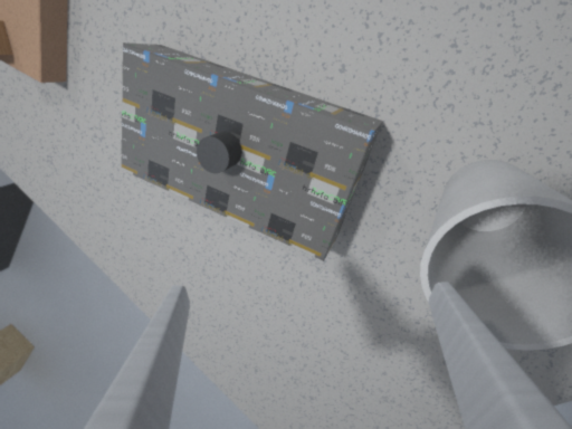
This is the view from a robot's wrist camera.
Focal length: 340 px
**Looking at this photo, what's the depth of the cup located at (505, 253)? Give it in centimeters. A rough figure will do. Return JSON.**
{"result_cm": 20}

**How distant is the cap located at (219, 152) from the box located at (273, 133)? Give it in centimeters. A rough figure will do. Return JSON.**
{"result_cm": 4}

**Does the point at (8, 87) or the point at (282, 37) sit farther from the camera? Return JSON.**
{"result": "point at (8, 87)"}

**I want to know how far the cup located at (505, 253) is from the point at (282, 37). Give it in centimeters. A rough figure will do. Return JSON.**
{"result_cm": 19}

**The box located at (273, 133) — depth? Give it in centimeters. A rough figure will do. Return JSON.**
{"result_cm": 21}

